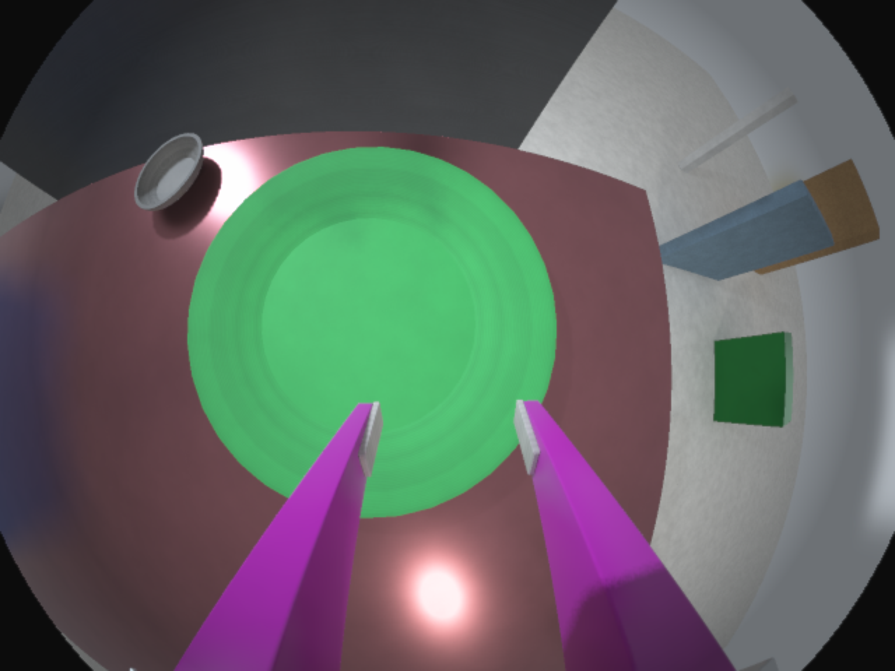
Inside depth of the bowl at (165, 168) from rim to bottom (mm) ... 18
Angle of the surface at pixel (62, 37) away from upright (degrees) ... 0
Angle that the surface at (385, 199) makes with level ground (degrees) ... 17
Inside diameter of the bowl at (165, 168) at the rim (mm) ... 74
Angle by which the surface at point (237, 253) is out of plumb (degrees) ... 71
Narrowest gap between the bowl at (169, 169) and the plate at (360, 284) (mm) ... 68
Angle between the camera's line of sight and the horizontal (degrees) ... 78
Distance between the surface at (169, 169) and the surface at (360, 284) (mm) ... 240
